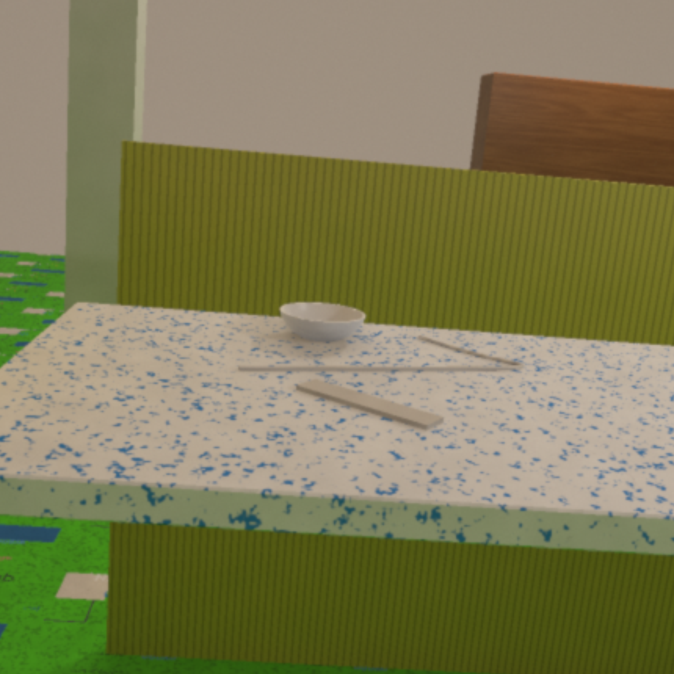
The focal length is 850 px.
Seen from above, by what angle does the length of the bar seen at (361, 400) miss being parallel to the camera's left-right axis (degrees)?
Approximately 35 deg.
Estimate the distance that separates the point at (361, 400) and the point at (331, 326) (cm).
Approximately 19 centimetres.
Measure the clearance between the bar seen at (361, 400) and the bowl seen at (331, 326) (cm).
Approximately 13 centimetres.
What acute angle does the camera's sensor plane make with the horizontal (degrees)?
Approximately 76 deg.
